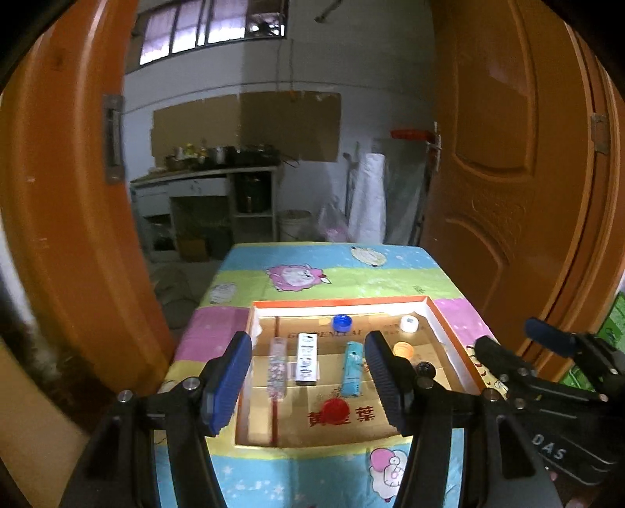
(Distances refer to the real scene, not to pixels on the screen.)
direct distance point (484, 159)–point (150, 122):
263.5 centimeters
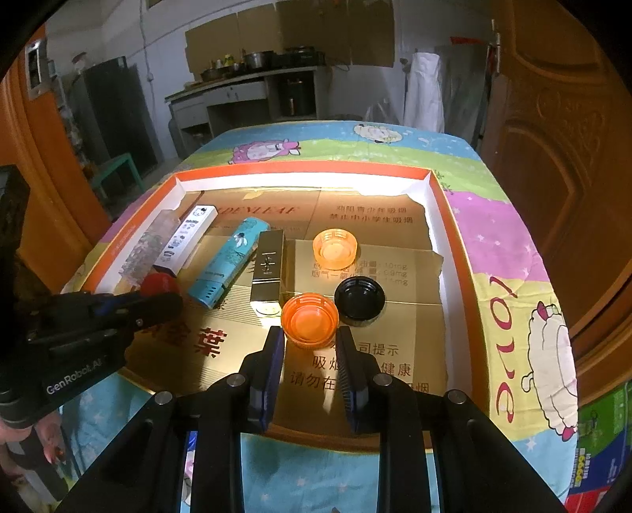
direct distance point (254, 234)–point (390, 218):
11.6 centimeters
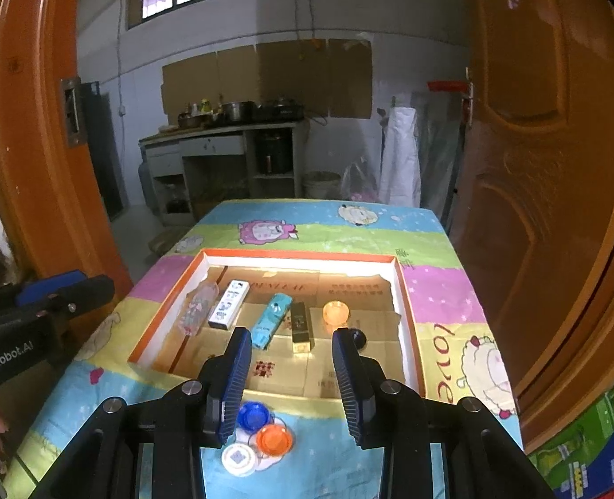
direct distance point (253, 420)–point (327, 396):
7.5 centimeters
